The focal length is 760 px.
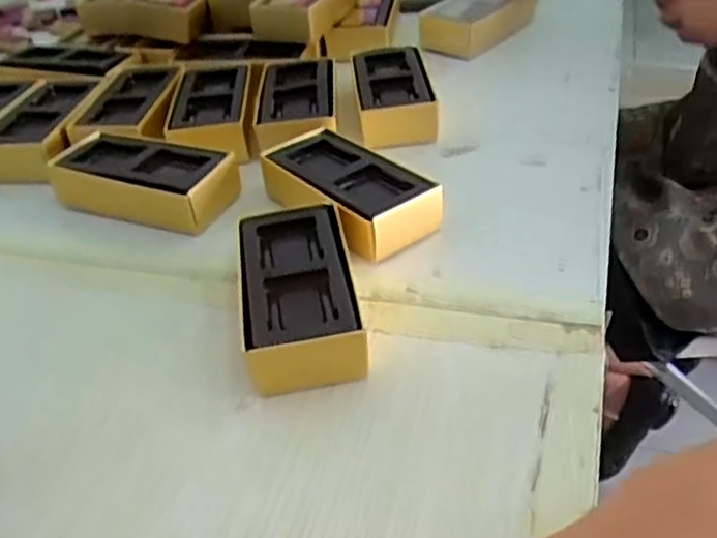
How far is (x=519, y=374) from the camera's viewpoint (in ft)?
1.200

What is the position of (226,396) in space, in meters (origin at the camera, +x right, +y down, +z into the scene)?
(-0.063, 0.061, 0.363)

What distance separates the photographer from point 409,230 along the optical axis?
0.437m

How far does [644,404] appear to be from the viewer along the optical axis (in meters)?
1.078

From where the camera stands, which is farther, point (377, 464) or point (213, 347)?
point (213, 347)

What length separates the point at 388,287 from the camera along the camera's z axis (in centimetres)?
42.2

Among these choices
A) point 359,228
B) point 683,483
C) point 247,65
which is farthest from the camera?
point 247,65

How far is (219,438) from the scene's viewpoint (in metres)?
0.345

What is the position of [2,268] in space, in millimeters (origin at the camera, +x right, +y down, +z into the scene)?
(-216, 0, 467)

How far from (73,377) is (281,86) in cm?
28.9

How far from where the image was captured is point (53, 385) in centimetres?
38.3

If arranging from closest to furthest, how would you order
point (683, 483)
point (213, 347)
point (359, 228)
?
point (683, 483), point (213, 347), point (359, 228)

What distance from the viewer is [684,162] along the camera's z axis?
2.832ft

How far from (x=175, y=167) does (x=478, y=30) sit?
31.3 cm

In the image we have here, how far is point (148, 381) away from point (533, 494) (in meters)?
0.190

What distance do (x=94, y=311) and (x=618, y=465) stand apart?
93.5 cm

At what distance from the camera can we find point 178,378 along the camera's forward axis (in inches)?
14.76

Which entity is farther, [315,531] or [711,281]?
[711,281]

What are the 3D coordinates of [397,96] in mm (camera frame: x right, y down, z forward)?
(30, -130, 569)

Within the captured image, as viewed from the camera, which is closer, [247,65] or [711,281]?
[247,65]

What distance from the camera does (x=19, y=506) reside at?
1.075 feet

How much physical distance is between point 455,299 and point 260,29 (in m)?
0.352

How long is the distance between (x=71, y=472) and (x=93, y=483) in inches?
0.54
